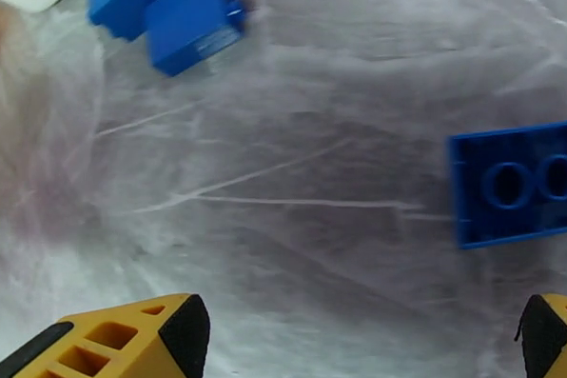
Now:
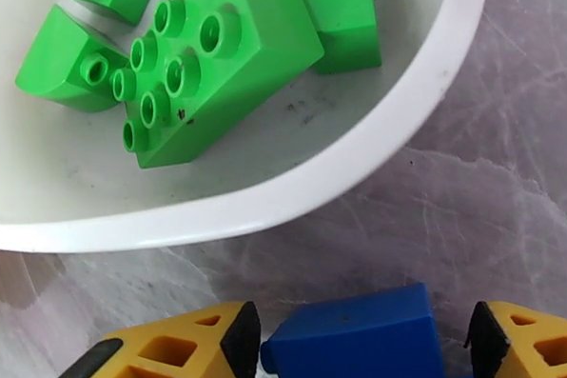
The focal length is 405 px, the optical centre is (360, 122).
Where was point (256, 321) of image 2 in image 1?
on the gripper
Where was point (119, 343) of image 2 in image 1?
on the gripper
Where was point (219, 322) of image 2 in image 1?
on the gripper
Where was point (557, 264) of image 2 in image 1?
out of view
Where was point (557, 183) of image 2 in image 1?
out of view
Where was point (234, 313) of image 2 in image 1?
on the gripper
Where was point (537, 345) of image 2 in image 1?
on the gripper
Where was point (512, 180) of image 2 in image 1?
out of view
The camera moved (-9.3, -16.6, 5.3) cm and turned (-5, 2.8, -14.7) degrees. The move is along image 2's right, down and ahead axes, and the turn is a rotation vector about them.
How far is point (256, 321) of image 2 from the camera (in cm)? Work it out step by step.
Match in image 1: it moves with the camera, so can't triangulate
Depth by eye ≈ 8.7 cm
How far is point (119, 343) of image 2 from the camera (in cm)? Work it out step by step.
Match in image 1: it moves with the camera, so can't triangulate
Depth by eye ≈ 6.2 cm
